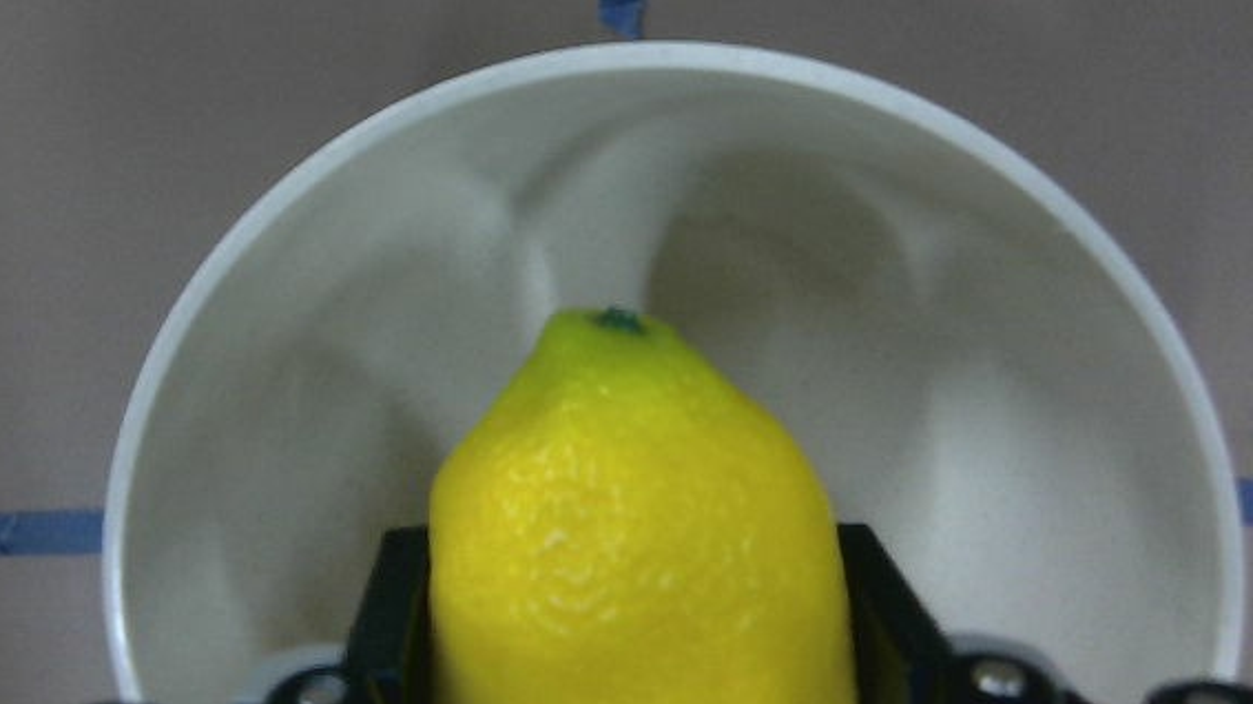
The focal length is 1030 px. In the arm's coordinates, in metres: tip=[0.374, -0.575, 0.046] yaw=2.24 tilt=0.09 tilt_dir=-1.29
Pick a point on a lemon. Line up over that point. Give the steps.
Lemon: pixel (640, 572)
Going straight down, the gripper lands at: (624, 578)
Offset right in the image ≈ 0.002 m
Offset up in the image ≈ 0.016 m
Image right, in the arm's axes = (cos(yaw), sin(yaw)) = (cos(2.24), sin(2.24)) = (-0.620, 0.784)
Image up, in the arm's axes = (-sin(yaw), cos(yaw)) = (-0.784, -0.620)
Move = offset right × image right + offset up × image up = 0.002 × (-0.620, 0.784) + 0.016 × (-0.784, -0.620) = (-0.014, -0.008) m
Target = tip + move = (0.374, -0.575) + (-0.014, -0.008) = (0.360, -0.583) m
Length of the move = √((-0.014)² + (-0.008)²) = 0.016 m
Already lined up (within 0.02 m)? 0.016 < 0.02, so yes
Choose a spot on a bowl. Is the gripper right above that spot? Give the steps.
Bowl: pixel (990, 390)
Going straight down, the gripper lands at: (624, 578)
Offset right in the image ≈ 0.064 m
Offset up in the image ≈ 0.023 m
Image right, in the arm's axes = (cos(yaw), sin(yaw)) = (cos(2.24), sin(2.24)) = (-0.620, 0.784)
Image up, in the arm's axes = (-sin(yaw), cos(yaw)) = (-0.784, -0.620)
Move = offset right × image right + offset up × image up = 0.064 × (-0.620, 0.784) + 0.023 × (-0.784, -0.620) = (-0.058, 0.036) m
Target = tip + move = (0.374, -0.575) + (-0.058, 0.036) = (0.316, -0.539) m
Length of the move = √((-0.058)² + 0.036²) = 0.068 m
Lined up (within 0.02 m)? 0.068 ≥ 0.02, so no
